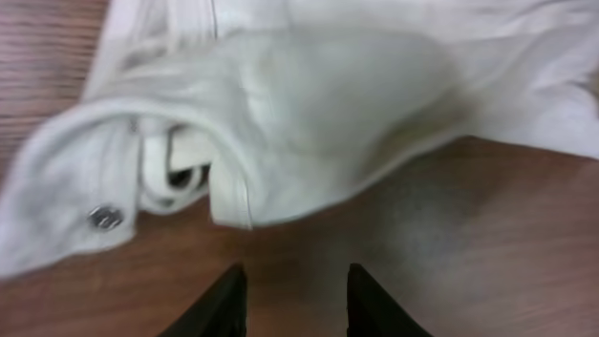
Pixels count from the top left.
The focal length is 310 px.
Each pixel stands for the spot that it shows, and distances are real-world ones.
Q: So how far is the point at (589, 235) from the point at (11, 139)?
A: ~362 millimeters
Q: Which is nearest the camera out of the point at (11, 139) and the point at (222, 235)?
A: Looks like the point at (11, 139).
Q: Which of the point at (203, 89) or the point at (589, 235) is the shorter distance from the camera?
A: I'd say the point at (203, 89).
Q: Need depth of the point at (400, 46) from the camera.
A: Depth: 143 millimeters.
Q: What's the camera's distance to the point at (278, 50)?
A: About 126 millimeters from the camera.
Q: camera to the point at (161, 252) distance pls
A: That's 137 millimeters.
Q: I'd like to know the distance between the point at (203, 89) and the point at (278, 50).
A: About 35 millimeters, straight-line.
Q: How distant is the point at (400, 46) from the point at (222, 235)?
A: Around 121 millimeters.
